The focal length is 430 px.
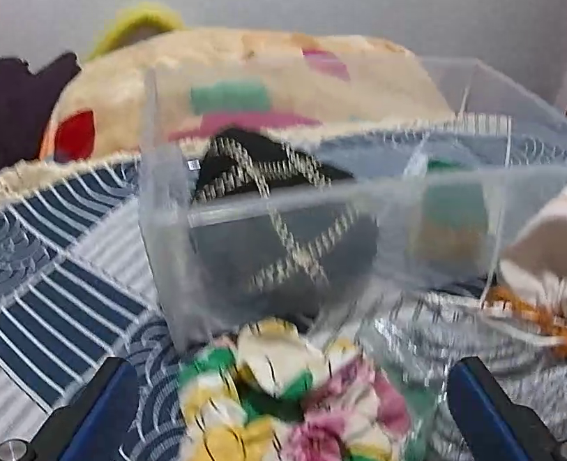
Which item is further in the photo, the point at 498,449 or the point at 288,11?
the point at 288,11

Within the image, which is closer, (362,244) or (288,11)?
(362,244)

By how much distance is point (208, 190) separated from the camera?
0.200 meters

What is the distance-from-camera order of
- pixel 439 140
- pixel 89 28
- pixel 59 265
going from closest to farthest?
pixel 59 265
pixel 439 140
pixel 89 28

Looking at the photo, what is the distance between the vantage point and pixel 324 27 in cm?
148.9

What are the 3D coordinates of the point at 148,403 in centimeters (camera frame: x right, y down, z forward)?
(-5.7, 7.1, 16.2)

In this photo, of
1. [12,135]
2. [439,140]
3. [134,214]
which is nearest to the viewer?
[134,214]

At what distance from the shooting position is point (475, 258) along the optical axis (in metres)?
0.205

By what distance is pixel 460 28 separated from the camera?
1611 mm

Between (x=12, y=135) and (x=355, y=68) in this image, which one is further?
(x=12, y=135)

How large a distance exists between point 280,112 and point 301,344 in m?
0.199

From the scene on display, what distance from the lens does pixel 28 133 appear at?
55.9cm

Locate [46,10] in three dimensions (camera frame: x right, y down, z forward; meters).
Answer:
(-0.805, -0.749, 1.154)

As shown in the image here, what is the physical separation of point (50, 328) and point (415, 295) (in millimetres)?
184

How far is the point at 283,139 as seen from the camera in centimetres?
32.0

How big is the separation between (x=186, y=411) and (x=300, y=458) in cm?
4.6

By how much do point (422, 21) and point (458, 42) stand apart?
0.743 ft

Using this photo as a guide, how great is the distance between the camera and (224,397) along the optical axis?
5.25 inches

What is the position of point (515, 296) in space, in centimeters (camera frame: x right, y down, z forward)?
(11.3, 3.1, 18.5)

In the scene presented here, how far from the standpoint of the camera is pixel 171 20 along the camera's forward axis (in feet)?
4.282

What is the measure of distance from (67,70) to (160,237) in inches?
27.70

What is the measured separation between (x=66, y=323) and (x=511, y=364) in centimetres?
20.3

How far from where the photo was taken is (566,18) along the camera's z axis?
1.666 metres
